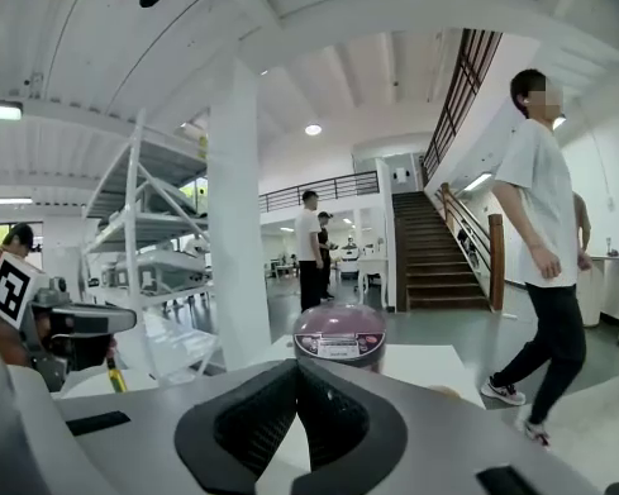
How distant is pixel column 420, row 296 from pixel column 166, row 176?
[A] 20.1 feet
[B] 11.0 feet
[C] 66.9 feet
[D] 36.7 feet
[B] 11.0 feet

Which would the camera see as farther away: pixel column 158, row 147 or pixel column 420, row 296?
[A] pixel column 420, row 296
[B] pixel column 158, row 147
[A] pixel column 420, row 296

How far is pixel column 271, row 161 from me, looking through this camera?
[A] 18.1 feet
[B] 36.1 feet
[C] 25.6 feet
[C] 25.6 feet

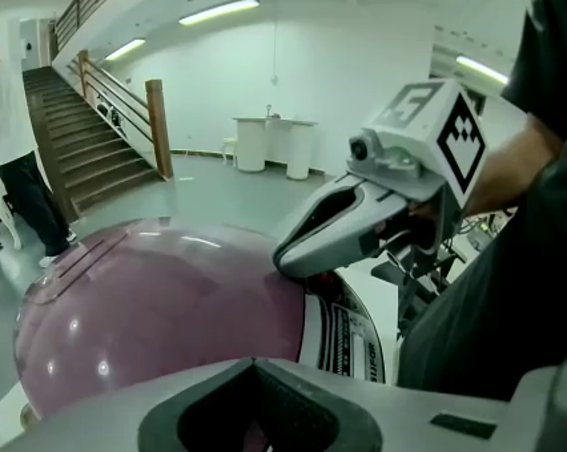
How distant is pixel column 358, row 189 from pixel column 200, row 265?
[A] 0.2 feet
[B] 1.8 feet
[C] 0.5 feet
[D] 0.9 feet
[C] 0.5 feet

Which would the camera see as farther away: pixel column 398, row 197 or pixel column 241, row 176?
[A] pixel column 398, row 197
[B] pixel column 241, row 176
[B] pixel column 241, row 176

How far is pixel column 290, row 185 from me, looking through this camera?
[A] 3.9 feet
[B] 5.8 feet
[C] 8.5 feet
[C] 8.5 feet

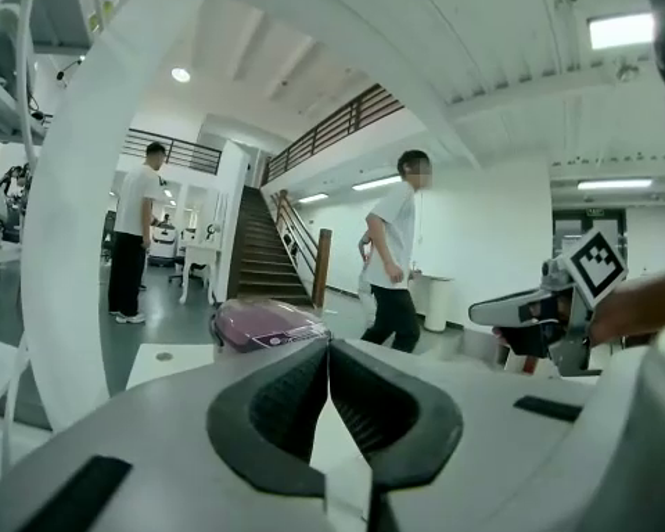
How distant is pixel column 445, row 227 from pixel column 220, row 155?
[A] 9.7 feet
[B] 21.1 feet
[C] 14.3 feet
[B] 21.1 feet

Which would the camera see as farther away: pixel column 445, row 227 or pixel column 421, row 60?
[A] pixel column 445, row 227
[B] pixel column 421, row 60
[A] pixel column 445, row 227

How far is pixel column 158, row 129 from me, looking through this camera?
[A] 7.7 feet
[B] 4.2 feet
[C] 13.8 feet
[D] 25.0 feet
[C] 13.8 feet

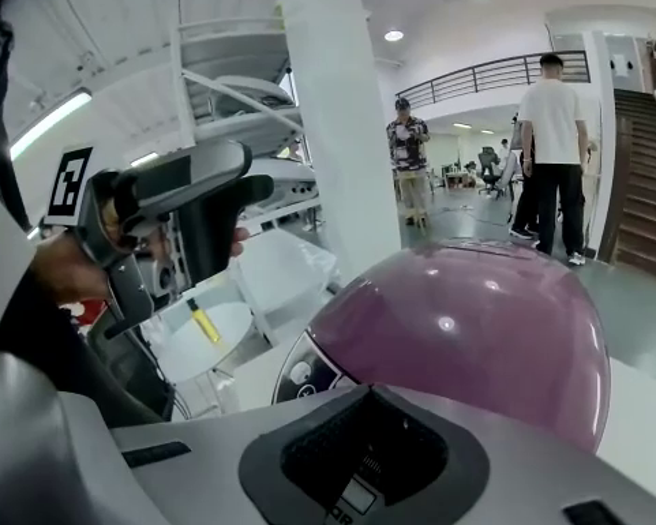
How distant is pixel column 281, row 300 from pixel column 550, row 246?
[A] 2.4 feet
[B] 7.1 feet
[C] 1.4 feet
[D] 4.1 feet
[B] 7.1 feet

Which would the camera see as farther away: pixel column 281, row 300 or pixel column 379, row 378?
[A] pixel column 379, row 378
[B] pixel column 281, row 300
[B] pixel column 281, row 300

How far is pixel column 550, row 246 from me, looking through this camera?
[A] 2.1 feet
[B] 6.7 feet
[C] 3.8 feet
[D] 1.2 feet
[C] 3.8 feet

